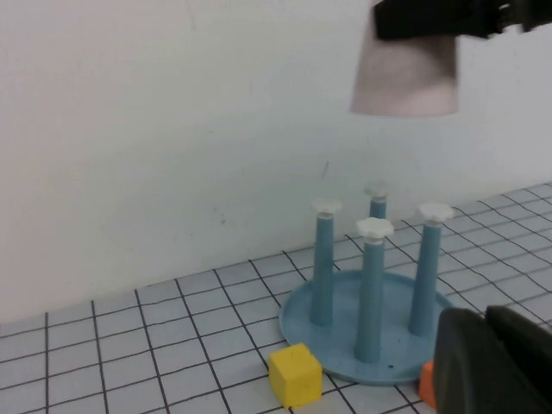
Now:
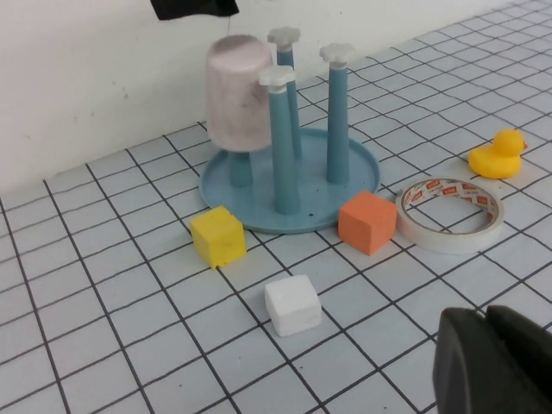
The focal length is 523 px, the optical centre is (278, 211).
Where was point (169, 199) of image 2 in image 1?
[248, 326]
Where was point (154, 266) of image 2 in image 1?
[227, 396]
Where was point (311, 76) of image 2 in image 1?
[397, 220]
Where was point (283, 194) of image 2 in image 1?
[364, 340]
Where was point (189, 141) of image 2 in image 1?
[273, 268]
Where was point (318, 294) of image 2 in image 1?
out of view
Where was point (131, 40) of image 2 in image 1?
[237, 174]
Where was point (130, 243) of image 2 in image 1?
[207, 367]
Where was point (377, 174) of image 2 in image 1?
hidden
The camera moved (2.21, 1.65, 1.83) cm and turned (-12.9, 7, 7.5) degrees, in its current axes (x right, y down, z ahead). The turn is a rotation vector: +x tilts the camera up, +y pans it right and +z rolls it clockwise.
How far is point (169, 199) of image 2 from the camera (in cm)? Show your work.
Match in image 1: (248, 326)
Lens distortion: small
With the camera's turn undone = (248, 326) rotated by (12.9, -7, -7.5) degrees = (192, 214)
Parallax in x = 192 - 169 = 23 px
Pixels from centre = 192 - 278 = -86 px
Depth = (focal length · move right - pixels from centre · move ahead) / parallax = (523 · 2.21 - (-86) · 1.83) / 23 = (1155.83 - (-157.38)) / 23 = 1313.21 / 23 = 57.1 cm
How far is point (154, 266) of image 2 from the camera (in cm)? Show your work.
Match in image 1: (227, 396)
Lens distortion: small
With the camera's turn undone = (227, 396) rotated by (12.9, -7, -7.5) degrees = (182, 282)
Parallax in x = 182 - 154 = 28 px
Pixels from centre = 182 - 278 = -96 px
Depth = (focal length · move right - pixels from centre · move ahead) / parallax = (523 · 2.21 - (-96) · 1.83) / 28 = (1155.83 - (-175.68)) / 28 = 1331.51 / 28 = 47.6 cm
